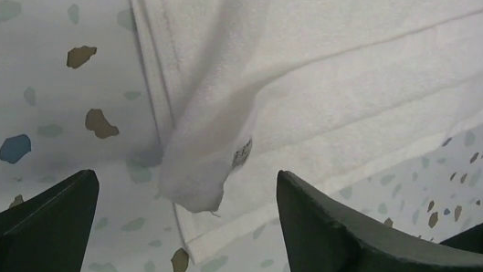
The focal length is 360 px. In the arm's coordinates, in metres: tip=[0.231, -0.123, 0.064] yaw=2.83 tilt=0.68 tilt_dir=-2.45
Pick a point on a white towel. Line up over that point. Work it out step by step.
White towel: at (315, 28)
Where the gripper would land: (149, 136)
Error right in the picture ≈ 0.104 m
Error up in the picture ≈ 0.057 m
Picture right, in the arm's axes = (cos(yaw), sin(yaw)) = (cos(2.83), sin(2.83)) = (-0.952, 0.307)
Picture up, in the arm's axes = (-sin(yaw), cos(yaw)) = (-0.307, -0.952)
Move = error right × picture right + error up × picture up = 0.104 × (-0.952, 0.307) + 0.057 × (-0.307, -0.952) = (-0.117, -0.022) m
Target = tip + move = (0.231, -0.123) + (-0.117, -0.022) = (0.114, -0.145) m
Length of the move = √((-0.117)² + (-0.022)²) = 0.119 m
Lined up before moving (within 0.02 m)? 0.119 ≥ 0.02, so no
